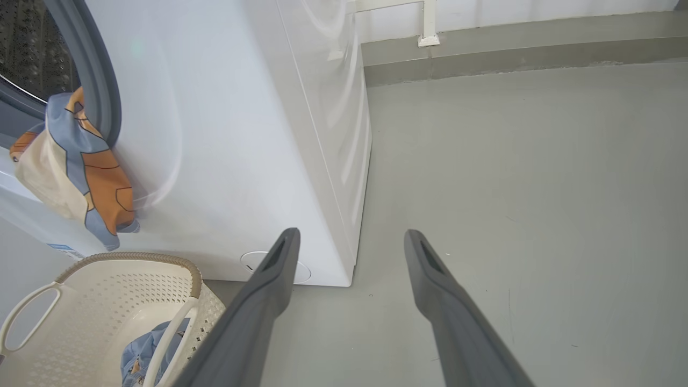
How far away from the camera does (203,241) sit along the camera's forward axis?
359 millimetres

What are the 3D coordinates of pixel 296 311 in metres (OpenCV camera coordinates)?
(-0.078, 0.194, 0.426)

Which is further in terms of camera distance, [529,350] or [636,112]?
[636,112]

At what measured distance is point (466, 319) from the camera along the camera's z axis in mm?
64

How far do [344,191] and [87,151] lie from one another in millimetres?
288

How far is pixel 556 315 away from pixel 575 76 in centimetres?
69.5

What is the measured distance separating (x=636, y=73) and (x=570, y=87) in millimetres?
198

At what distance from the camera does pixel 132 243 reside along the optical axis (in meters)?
0.399

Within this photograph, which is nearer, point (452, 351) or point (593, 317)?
point (452, 351)

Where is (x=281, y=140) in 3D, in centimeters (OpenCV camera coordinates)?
(-5.1, -4.2, 21.3)

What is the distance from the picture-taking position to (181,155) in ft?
0.787

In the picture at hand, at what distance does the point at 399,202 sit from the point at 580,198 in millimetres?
317

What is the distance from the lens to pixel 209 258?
0.397 meters

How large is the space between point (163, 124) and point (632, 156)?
2.535 ft

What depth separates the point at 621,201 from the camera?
0.433 m

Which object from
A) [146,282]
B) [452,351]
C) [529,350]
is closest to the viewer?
[452,351]

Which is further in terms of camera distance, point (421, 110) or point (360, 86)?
point (421, 110)

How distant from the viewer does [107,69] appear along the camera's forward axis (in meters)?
0.204

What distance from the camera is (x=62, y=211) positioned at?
28.2 cm

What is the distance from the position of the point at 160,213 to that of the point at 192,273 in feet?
0.293

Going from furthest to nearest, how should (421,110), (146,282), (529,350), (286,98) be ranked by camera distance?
1. (421,110)
2. (146,282)
3. (529,350)
4. (286,98)

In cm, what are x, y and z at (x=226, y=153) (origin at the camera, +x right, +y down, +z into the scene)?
(-10.5, -3.4, 23.1)

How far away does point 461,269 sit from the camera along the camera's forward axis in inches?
16.44
